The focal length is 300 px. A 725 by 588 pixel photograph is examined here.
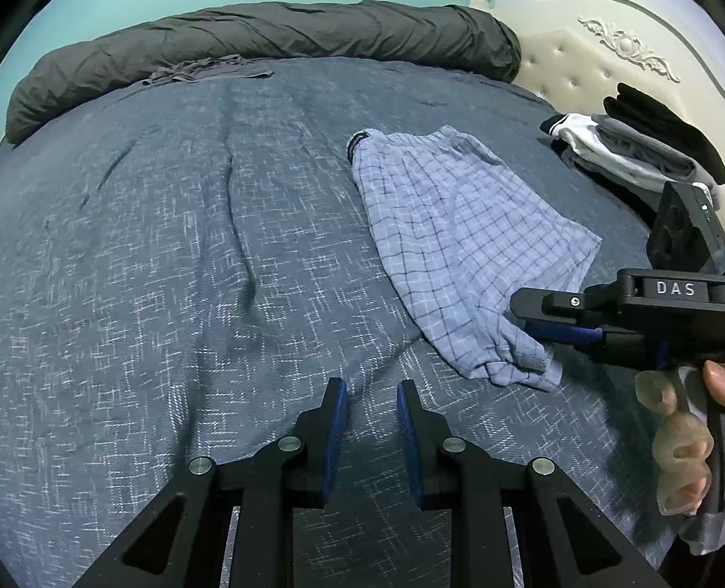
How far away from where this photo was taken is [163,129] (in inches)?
11.40

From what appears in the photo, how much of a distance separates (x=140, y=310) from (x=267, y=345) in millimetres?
91

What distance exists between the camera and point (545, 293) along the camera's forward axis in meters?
0.154

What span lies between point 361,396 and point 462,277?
0.107 metres

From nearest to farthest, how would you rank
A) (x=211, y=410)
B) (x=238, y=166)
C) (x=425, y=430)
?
(x=425, y=430), (x=211, y=410), (x=238, y=166)

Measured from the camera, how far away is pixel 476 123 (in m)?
0.456

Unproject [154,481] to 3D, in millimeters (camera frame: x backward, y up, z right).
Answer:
(-97, -90, -103)

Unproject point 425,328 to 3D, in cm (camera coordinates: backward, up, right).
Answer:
(-17.5, -2.0, 3.7)

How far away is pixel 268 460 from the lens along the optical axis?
66mm

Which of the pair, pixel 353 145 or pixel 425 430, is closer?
pixel 425 430

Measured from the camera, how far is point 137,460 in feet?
0.332

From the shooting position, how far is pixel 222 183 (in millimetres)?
226

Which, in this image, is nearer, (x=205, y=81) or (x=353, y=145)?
(x=353, y=145)

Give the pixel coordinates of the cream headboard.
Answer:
(586, 60)

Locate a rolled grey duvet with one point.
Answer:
(272, 32)

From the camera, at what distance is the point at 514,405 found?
0.150 metres

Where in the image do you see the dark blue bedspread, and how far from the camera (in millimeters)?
(177,269), 171 millimeters

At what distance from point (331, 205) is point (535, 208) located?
0.740ft

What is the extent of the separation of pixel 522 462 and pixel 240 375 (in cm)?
16.0

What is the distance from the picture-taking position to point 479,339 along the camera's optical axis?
0.557ft
